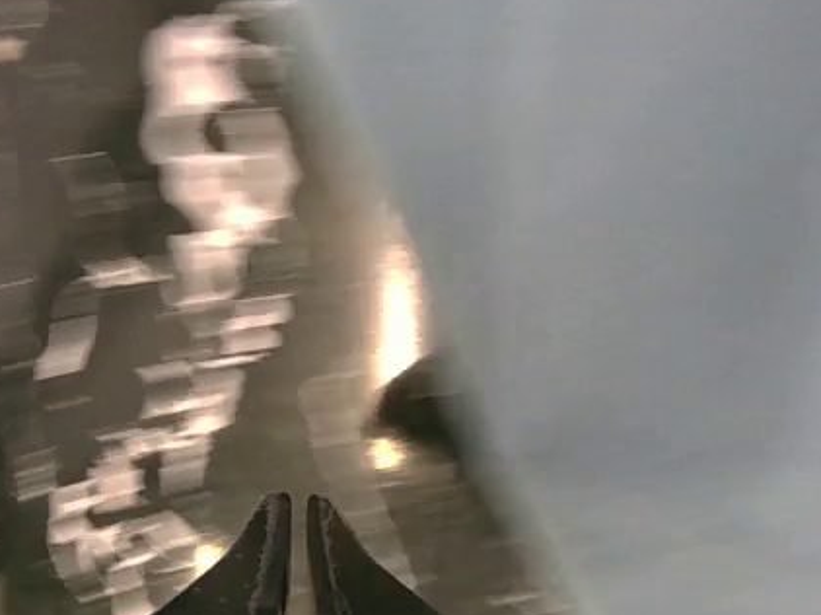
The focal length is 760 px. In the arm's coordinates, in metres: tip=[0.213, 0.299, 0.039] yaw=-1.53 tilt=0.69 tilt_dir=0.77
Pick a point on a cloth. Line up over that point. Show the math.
Cloth: pixel (648, 234)
Spot straight below the gripper: (352, 466)
Offset right in the image ≈ 0.054 m
Offset up in the image ≈ 0.054 m
Image right, in the arm's axes = (cos(yaw), sin(yaw)) = (cos(-1.53), sin(-1.53)) = (0.041, -0.999)
Image up, in the arm's axes = (-sin(yaw), cos(yaw)) = (0.999, 0.041)
Move = offset right × image right + offset up × image up = 0.054 × (0.041, -0.999) + 0.054 × (0.999, 0.041) = (0.056, -0.052) m
Goal = tip + move = (0.213, 0.299) + (0.056, -0.052) = (0.269, 0.247) m
Distance to move = √(0.056² + (-0.052)²) = 0.076 m
Already lined up (within 0.02 m)? 0.076 ≥ 0.02, so no
